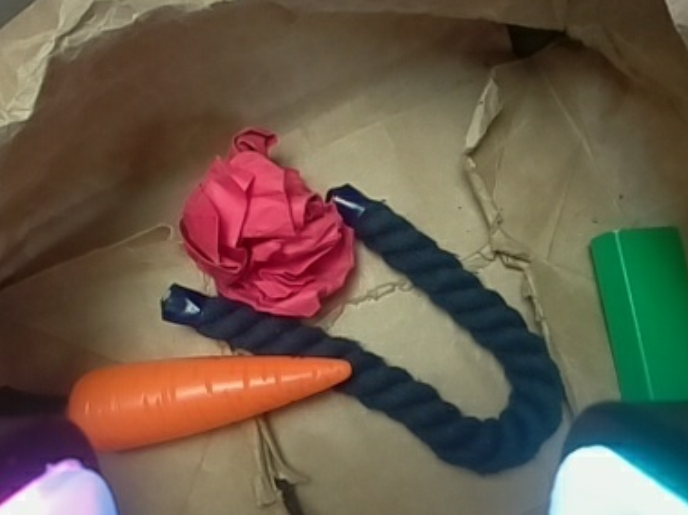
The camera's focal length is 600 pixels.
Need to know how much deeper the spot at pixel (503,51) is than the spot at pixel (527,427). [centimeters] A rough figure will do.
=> 4 centimeters
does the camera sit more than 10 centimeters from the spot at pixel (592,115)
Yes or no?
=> yes
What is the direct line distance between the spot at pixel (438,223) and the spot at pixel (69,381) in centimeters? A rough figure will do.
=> 15 centimeters
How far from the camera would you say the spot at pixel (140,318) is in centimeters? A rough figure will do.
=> 22 centimeters
